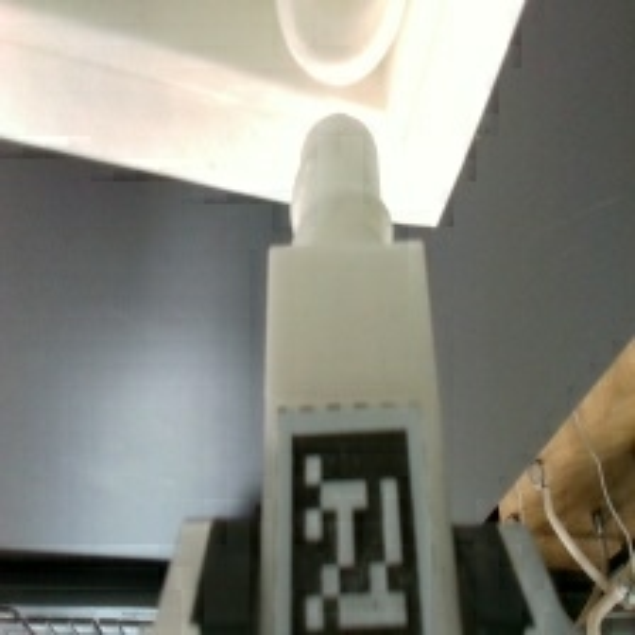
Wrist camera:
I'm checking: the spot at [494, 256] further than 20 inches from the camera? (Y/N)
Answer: N
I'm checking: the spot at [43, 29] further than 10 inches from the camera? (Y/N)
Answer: N
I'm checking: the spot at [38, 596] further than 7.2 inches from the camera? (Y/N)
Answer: Y
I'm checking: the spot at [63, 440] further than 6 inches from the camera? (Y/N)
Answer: Y
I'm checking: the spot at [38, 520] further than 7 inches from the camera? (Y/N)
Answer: Y
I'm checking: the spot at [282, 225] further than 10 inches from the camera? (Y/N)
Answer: N
